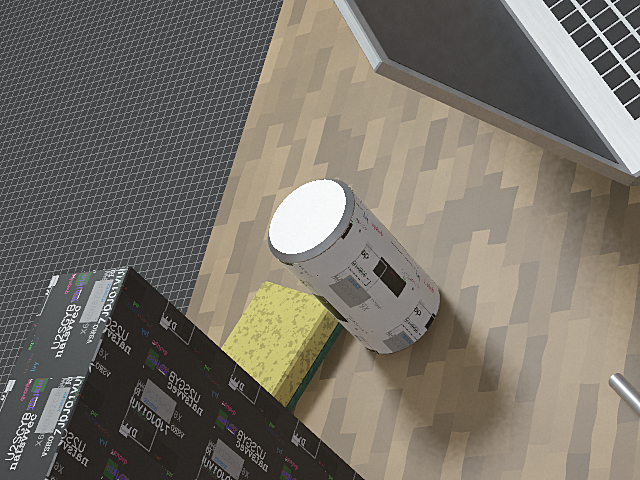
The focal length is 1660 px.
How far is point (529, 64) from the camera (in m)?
1.158
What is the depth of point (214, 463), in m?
0.860
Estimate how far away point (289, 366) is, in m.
1.146
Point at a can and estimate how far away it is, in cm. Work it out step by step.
Pixel: (353, 266)
Edges: (287, 197), (423, 333)
Size in the image = sqrt((423 - 287)^2 + (333 - 197)^2) = 192 px
True size ≈ 13.2 cm
Distance = focal length * true size / size in the image = 1660 * 13.2 / 192 = 114.1 cm
